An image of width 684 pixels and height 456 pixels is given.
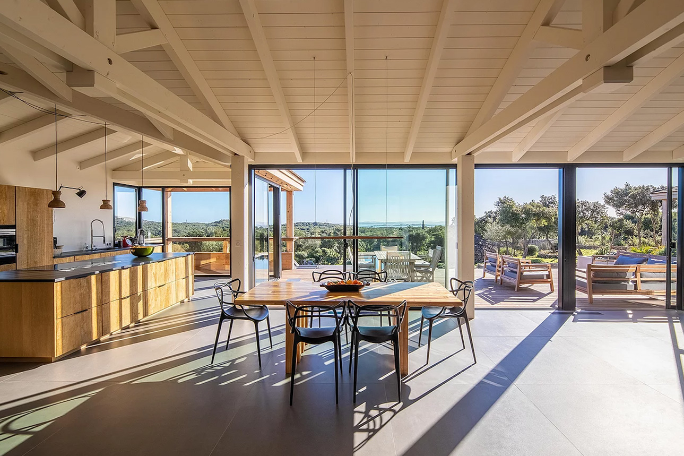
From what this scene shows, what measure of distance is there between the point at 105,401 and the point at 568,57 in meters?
5.30

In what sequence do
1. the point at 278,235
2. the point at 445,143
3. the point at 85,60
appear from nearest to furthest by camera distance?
the point at 85,60
the point at 445,143
the point at 278,235

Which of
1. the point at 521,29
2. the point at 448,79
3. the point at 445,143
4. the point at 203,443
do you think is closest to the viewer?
the point at 203,443

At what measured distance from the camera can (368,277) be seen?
16.3ft

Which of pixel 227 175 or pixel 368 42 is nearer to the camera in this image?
pixel 368 42

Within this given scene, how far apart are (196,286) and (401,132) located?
5.79 meters

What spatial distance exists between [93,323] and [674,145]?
8.51 meters

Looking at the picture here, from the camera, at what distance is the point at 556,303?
5725 millimetres

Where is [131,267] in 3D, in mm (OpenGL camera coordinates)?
(-2905, -535, -4828)

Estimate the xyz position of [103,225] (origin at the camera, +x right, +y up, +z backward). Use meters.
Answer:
(-5.04, 0.07, -7.37)

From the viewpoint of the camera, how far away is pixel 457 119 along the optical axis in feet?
14.7

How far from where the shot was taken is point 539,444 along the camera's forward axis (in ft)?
7.46

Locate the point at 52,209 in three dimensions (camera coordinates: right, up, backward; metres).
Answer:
(-4.91, 0.33, -5.93)

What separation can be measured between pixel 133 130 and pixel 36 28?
7.29ft

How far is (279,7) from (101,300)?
3941 mm

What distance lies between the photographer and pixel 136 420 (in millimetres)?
2665

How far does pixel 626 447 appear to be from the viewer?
2223 mm

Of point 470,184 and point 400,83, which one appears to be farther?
point 470,184

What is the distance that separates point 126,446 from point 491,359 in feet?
10.8

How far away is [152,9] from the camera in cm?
290

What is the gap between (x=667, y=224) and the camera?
5437 millimetres

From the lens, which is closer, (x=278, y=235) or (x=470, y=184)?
(x=470, y=184)

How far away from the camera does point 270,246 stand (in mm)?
6341
